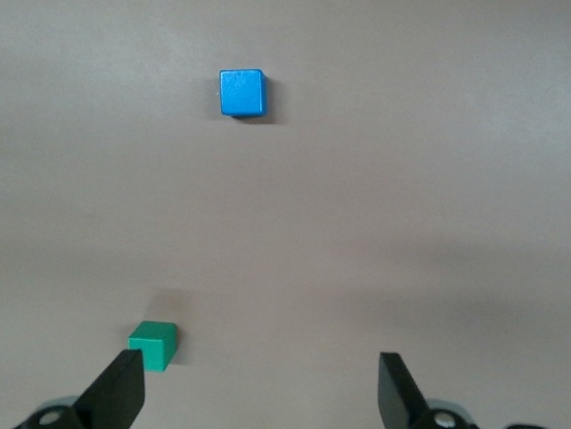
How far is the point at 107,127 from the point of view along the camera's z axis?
0.53 m

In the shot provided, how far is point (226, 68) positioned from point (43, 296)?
16.57 inches

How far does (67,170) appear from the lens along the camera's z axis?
54.5 centimetres

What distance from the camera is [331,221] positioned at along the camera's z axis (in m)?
0.54

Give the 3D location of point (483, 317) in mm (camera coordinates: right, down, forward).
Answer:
(281, 146, 557)

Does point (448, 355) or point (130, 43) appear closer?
point (130, 43)

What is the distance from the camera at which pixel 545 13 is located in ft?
1.55

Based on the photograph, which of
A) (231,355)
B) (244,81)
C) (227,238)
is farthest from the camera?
(231,355)

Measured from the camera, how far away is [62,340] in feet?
1.97

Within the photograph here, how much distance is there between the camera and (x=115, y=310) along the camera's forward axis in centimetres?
58.5

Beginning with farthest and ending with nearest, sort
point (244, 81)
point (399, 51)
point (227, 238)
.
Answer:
point (227, 238) → point (399, 51) → point (244, 81)

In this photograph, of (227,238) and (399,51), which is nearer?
(399,51)

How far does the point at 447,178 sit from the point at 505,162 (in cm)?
7.6

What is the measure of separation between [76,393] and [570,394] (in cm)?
74.4

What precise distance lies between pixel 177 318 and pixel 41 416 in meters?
0.49

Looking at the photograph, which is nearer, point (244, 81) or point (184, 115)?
point (244, 81)

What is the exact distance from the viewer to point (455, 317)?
0.56 m

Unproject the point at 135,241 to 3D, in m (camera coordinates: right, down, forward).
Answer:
(-0.209, 0.038, 0.561)

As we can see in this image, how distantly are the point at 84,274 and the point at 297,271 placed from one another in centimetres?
30.8

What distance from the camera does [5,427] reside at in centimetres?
63.8

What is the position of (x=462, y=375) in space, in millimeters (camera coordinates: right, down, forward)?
(259, 237, 577)

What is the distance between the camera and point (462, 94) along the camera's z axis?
1.630 feet

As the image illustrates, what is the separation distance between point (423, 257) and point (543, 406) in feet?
0.99
